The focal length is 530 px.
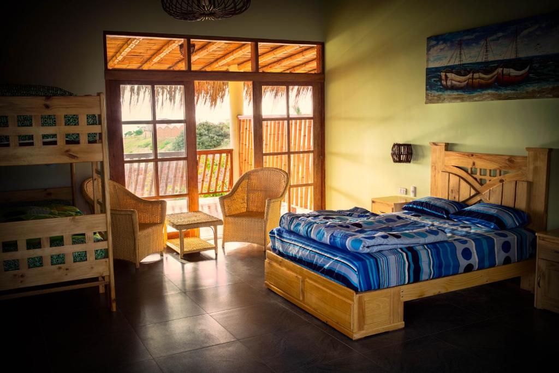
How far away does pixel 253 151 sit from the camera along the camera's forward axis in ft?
23.2

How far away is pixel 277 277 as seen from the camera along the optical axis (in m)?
4.50

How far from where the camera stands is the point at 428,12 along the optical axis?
17.9 ft

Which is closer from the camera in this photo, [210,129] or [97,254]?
[97,254]

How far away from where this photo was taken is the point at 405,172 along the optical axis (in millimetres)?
5863

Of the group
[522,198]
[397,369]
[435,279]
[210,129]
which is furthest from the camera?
[210,129]

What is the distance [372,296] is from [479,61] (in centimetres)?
264

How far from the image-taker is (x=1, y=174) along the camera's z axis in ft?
17.3

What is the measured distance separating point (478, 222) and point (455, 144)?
3.48 ft

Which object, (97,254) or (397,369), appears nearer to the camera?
(397,369)

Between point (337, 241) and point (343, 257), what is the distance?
7.6 inches

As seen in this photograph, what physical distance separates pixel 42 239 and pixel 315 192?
13.3 feet

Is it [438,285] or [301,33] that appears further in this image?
[301,33]

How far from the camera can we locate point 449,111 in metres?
5.30

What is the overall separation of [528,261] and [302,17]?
4125 millimetres

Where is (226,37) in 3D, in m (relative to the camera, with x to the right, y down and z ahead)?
(-0.64, -1.79, 6.39)

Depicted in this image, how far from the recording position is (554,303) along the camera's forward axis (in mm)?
3980

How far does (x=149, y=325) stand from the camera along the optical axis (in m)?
3.90

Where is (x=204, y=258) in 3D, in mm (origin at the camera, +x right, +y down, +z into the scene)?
(-815, 777, 5770)

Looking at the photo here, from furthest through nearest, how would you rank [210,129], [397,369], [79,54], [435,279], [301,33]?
[210,129] → [301,33] → [79,54] → [435,279] → [397,369]

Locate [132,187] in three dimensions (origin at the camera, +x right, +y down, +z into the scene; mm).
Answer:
(-1685, 13, 6105)

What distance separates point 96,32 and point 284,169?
284cm

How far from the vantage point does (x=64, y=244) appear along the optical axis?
396 cm
